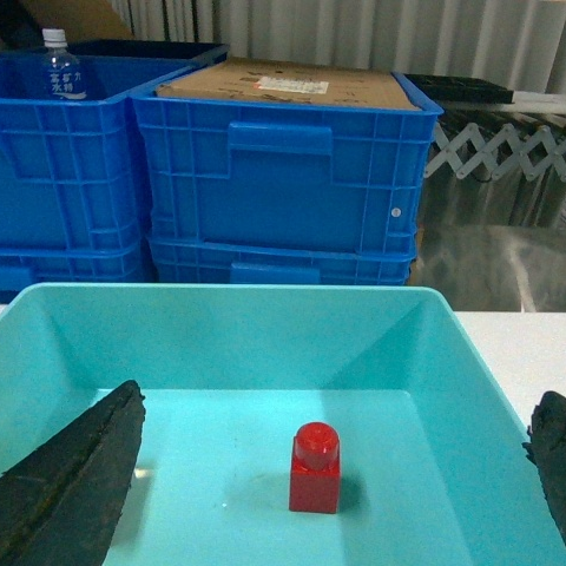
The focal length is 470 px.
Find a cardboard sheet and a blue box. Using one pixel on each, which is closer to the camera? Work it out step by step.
Cardboard sheet: pixel (294, 86), depth: about 62.6 cm
Blue box: pixel (226, 330), depth: about 37.7 cm
Comparison: 37.7 < 62.6
Closer to the camera: blue box
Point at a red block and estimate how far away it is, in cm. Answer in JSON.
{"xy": [315, 469], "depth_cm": 28.4}
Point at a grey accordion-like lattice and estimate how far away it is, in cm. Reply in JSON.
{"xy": [511, 152], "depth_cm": 122.6}
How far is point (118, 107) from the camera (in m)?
0.46
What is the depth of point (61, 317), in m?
0.36
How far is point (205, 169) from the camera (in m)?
0.50
